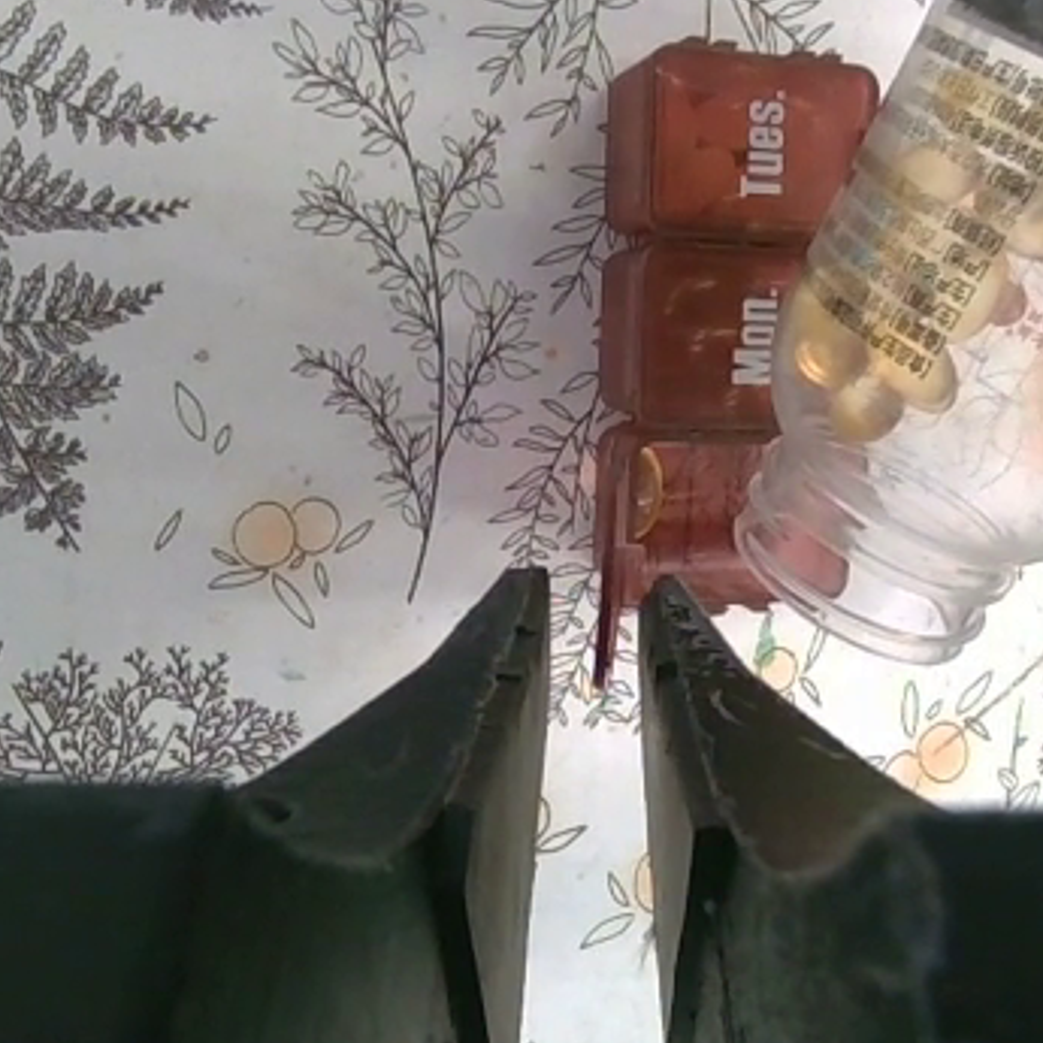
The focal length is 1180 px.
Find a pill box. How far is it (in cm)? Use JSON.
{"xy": [724, 149], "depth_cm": 16.6}
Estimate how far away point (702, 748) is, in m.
0.089
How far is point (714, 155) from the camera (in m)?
0.166
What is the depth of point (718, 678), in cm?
10.5
